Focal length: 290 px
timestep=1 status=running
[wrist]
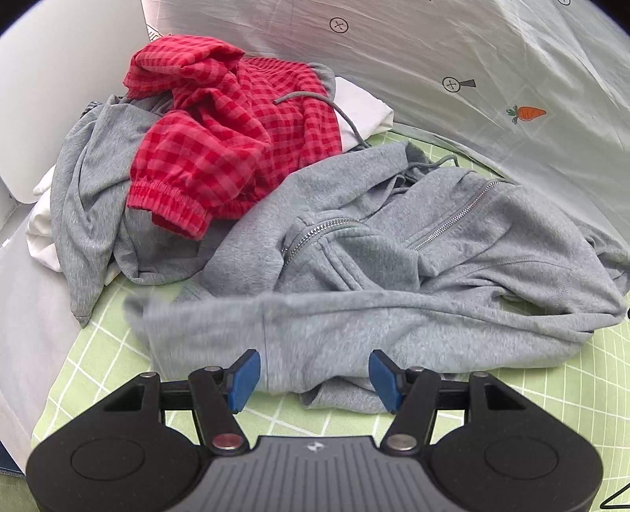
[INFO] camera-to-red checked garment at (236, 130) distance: 7.7 inches
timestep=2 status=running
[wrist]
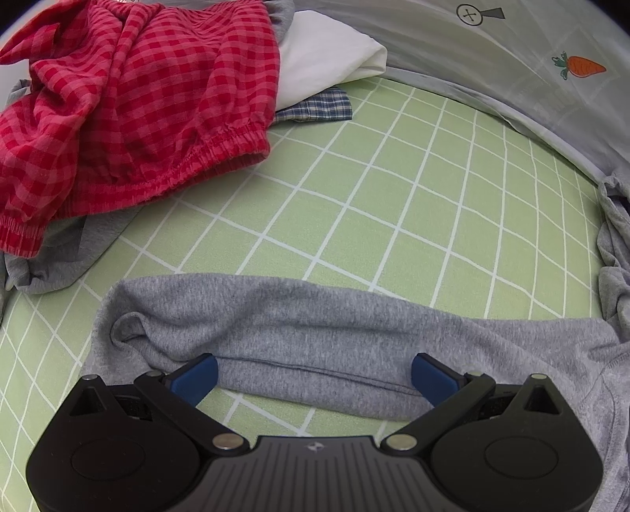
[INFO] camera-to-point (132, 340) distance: 5.6 inches
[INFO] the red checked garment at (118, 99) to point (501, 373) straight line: 11.4 inches
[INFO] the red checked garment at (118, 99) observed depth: 5.1 inches
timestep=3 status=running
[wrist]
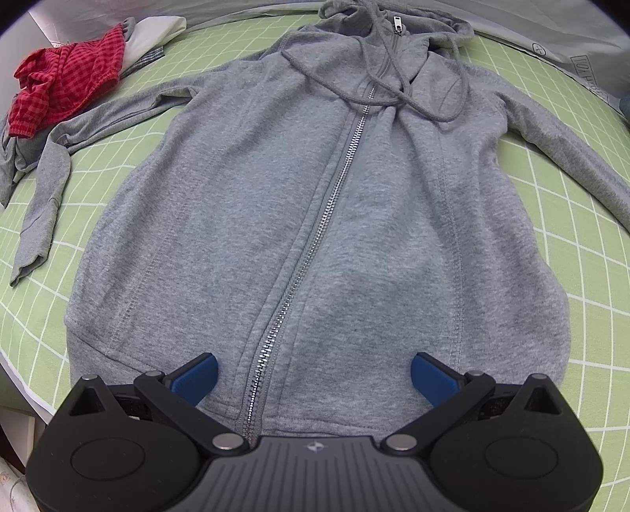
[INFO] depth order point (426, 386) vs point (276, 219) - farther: point (276, 219)
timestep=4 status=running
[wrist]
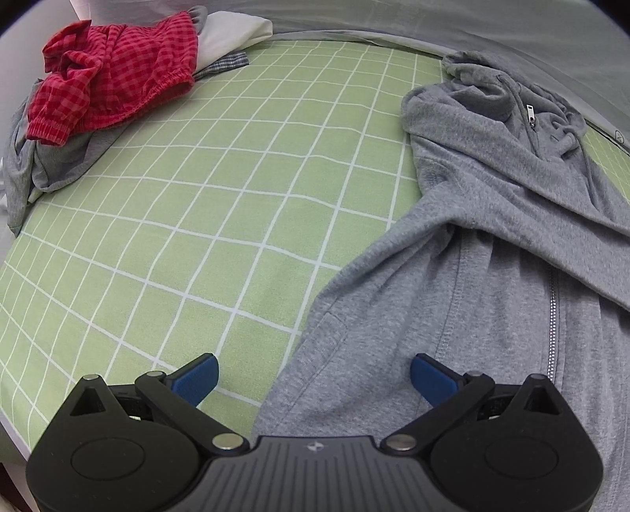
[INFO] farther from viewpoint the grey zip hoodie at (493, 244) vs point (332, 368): the grey zip hoodie at (493, 244)
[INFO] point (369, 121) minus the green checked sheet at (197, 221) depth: 1.6 inches
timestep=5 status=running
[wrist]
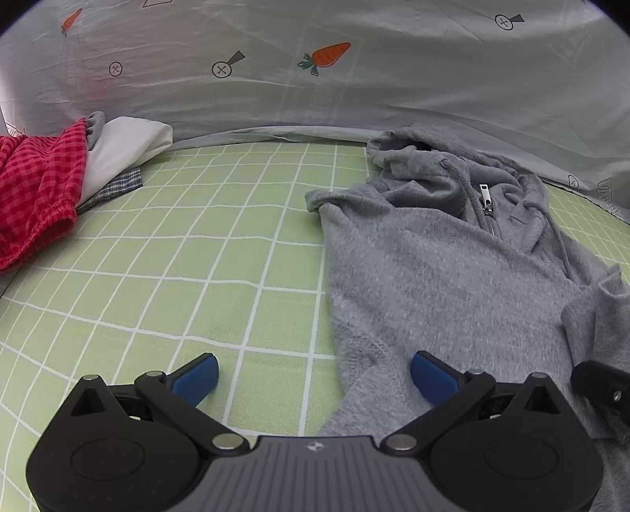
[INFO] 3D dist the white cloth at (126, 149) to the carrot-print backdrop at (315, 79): 10.4 inches
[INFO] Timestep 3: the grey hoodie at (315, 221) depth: 6.9 inches
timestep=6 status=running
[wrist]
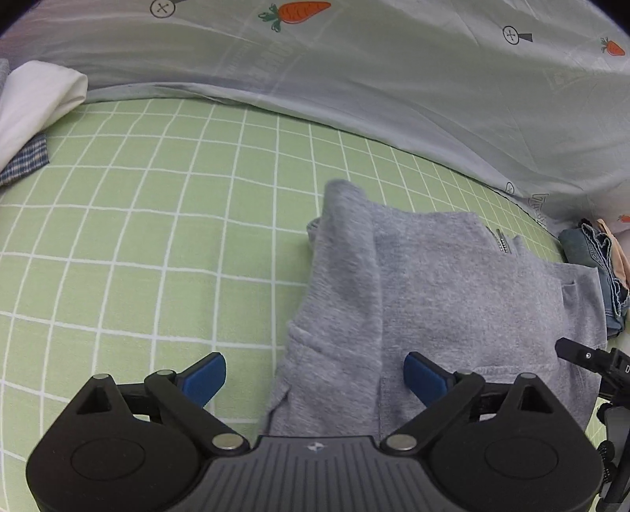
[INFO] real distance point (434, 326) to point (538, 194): 20.0 inches
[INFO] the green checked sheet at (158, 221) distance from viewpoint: 7.4 inches
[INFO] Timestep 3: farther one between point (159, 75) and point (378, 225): point (159, 75)
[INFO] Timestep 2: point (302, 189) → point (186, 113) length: 4.1 inches
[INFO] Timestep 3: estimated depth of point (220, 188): 7.4 inches
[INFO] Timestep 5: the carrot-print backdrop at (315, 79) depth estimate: 12.6 inches
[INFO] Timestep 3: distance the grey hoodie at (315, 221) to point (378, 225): 1.6 inches
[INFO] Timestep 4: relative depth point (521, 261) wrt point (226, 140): -3.1 inches
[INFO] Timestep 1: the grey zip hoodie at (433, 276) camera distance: 10.1 inches
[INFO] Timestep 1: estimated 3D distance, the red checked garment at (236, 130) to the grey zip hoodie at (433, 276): 8.2 inches
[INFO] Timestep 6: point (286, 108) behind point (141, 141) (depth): 3.1 inches
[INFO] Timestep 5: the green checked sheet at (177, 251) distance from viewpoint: 8.4 inches
